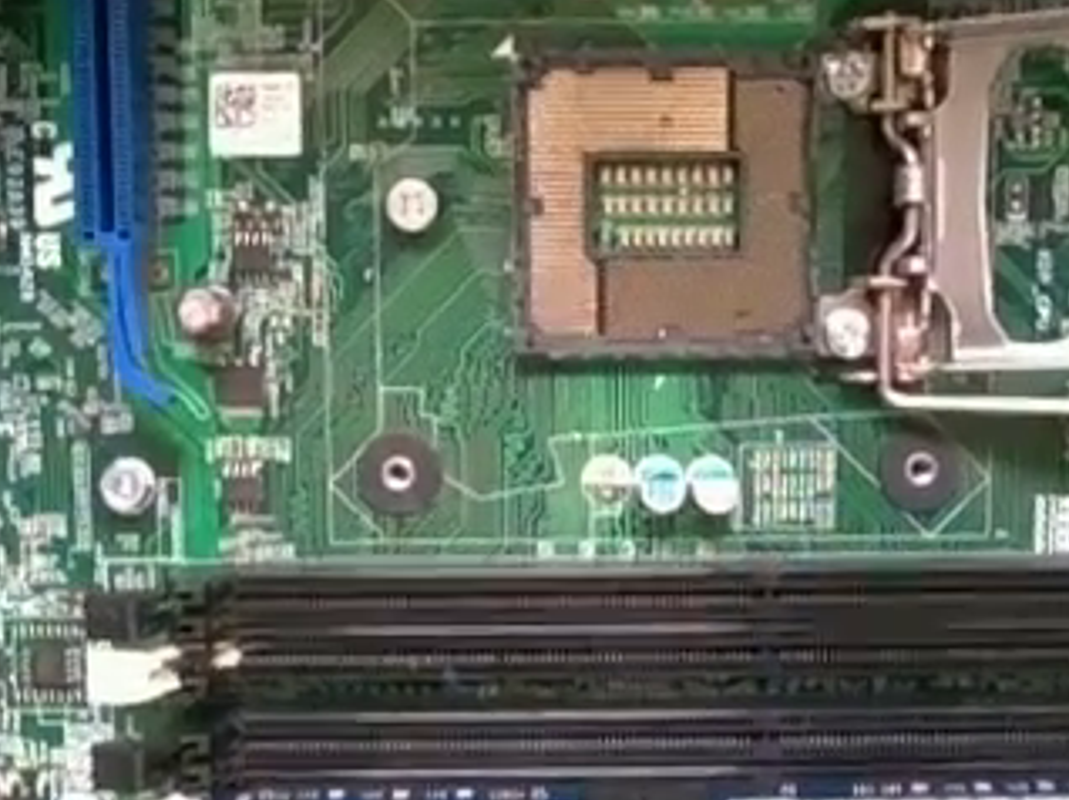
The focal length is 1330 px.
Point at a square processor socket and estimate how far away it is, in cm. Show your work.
Location: (660, 176)
Opposite edges: (663, 62), (663, 354)
Size in pixels = 354 - 62 = 292 px
Physical size ≈ 4.0 cm
Distance = focal length · physical size / size in pixels = 1330 · 4.0 / 292 = 18.2 cm
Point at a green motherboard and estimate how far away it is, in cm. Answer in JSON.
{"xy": [458, 304], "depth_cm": 18.8}
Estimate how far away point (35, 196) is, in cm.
18.7
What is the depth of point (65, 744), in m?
0.193
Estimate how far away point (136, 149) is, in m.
0.178
